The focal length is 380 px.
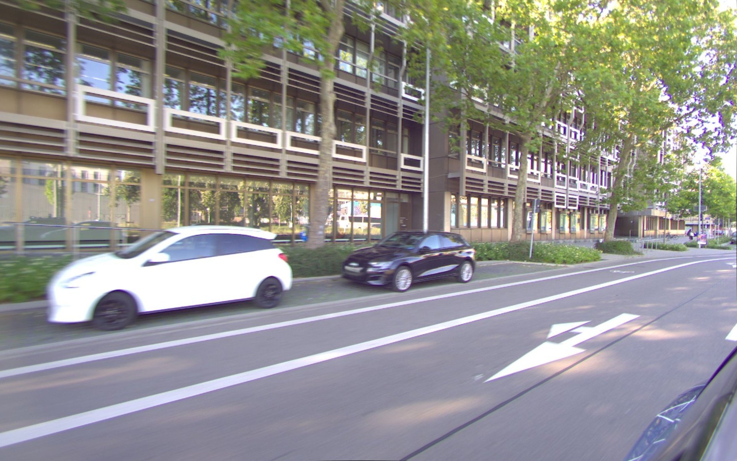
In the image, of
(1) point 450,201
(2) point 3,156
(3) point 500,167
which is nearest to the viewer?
(2) point 3,156

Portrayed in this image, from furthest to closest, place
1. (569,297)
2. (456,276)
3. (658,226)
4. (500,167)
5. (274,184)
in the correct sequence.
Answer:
(658,226)
(500,167)
(274,184)
(456,276)
(569,297)

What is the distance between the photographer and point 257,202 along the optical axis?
31.2m

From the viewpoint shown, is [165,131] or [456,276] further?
[165,131]

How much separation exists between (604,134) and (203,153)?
28457 millimetres

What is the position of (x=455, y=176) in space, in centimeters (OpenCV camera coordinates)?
(553, -287, 2294)

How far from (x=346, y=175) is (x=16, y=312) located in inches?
569

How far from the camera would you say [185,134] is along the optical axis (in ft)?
49.9

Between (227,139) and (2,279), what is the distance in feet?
31.1

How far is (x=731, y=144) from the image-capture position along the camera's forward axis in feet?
62.6

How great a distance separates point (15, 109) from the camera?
39.2ft

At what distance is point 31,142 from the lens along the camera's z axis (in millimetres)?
11435

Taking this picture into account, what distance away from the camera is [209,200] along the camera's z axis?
28656 mm

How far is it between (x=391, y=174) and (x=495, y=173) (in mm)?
8191

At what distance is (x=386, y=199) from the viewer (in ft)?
74.6

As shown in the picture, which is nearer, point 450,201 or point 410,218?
point 450,201

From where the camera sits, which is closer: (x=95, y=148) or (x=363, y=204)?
(x=95, y=148)

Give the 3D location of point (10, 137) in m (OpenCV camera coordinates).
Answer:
(-10.27, -2.47, 11.06)

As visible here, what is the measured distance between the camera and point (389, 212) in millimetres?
25724

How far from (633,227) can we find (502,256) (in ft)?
155

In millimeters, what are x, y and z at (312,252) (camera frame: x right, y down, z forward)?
(-1471, 753, 11043)

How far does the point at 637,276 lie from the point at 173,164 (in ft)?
53.2

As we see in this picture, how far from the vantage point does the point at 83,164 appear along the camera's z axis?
1366 centimetres
